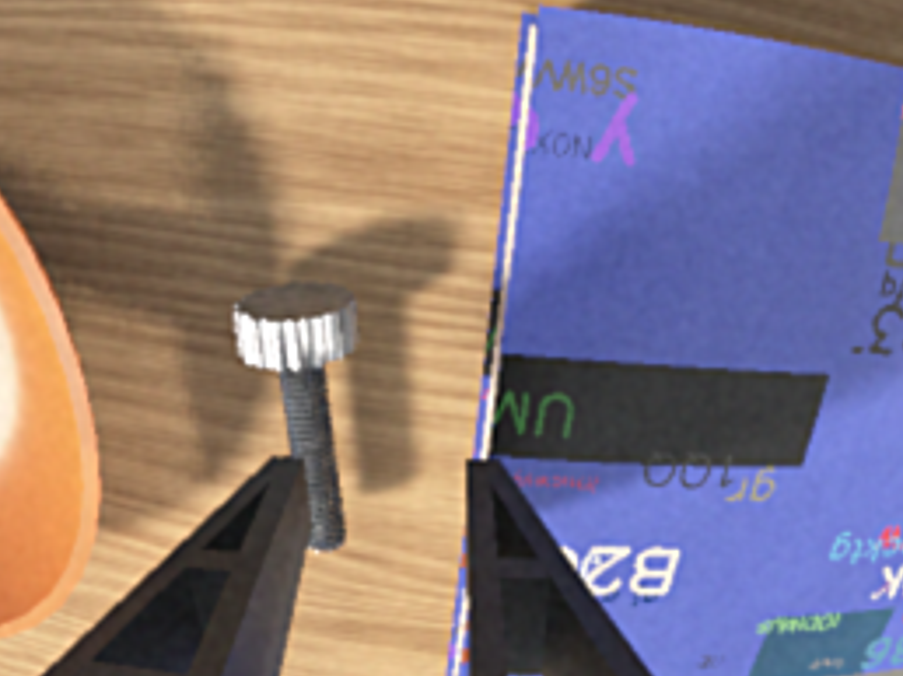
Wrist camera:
left or right from the gripper to the book: Right.
the bolt at (306, 338) lateral position vs fingertips: Left 0.012 meters.
L/R of point (299, 670) w.r.t. gripper: Left.
the bolt at (306, 338) depth along approach from the gripper tips: 0.011 meters.
the book z distance from camera: 0.103 meters.
